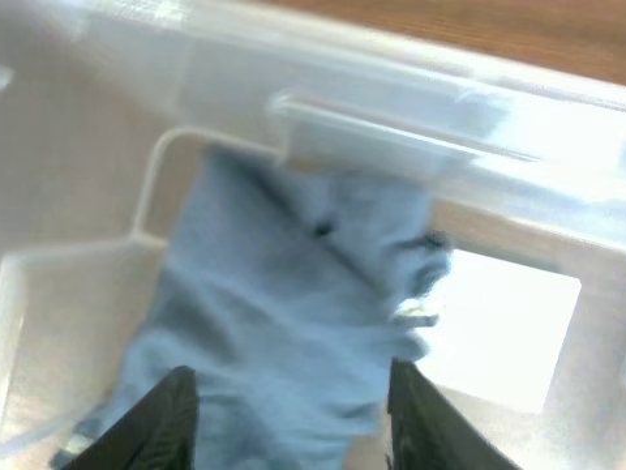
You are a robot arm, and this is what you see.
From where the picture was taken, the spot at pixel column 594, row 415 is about 23.5 cm away.
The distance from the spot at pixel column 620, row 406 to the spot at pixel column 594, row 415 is 1.3 cm.
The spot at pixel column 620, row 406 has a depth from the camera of 23.4 cm.
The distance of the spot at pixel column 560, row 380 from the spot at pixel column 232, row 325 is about 17.8 cm.
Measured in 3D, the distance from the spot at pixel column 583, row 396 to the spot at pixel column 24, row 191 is 34.9 cm.
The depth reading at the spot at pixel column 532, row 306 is 23.5 cm.
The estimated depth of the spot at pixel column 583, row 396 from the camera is 23.5 cm.
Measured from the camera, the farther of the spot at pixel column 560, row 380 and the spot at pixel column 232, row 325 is the spot at pixel column 560, row 380.
